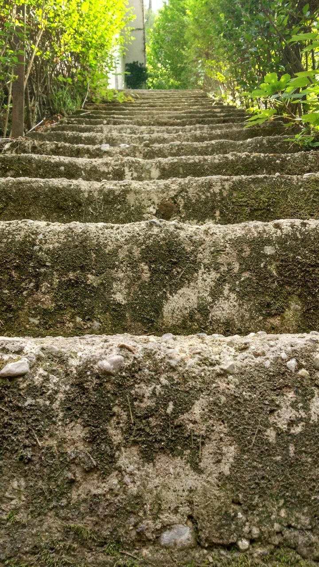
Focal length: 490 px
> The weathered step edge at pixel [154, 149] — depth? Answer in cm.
The depth is 175.7 cm.
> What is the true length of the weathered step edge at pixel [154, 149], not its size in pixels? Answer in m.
Somewhere around 1.050 m.
